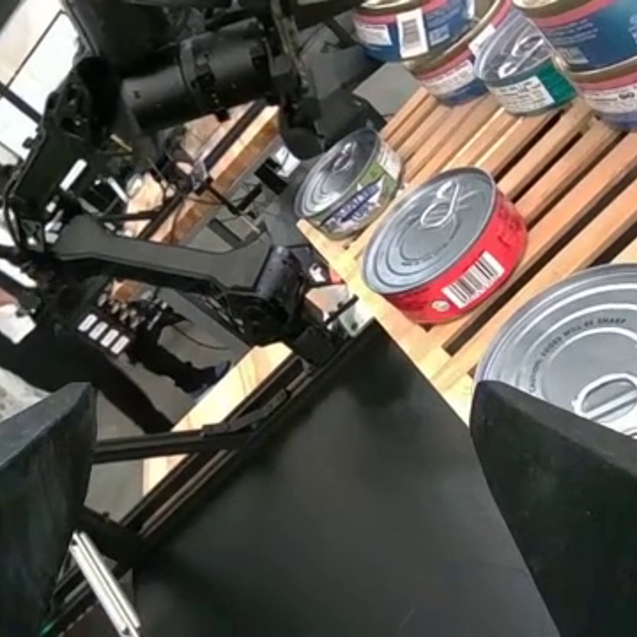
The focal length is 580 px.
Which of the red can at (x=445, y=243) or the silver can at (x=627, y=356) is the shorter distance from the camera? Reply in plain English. The silver can, it seems.
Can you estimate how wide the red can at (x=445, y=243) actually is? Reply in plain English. Around 0.077 metres across.
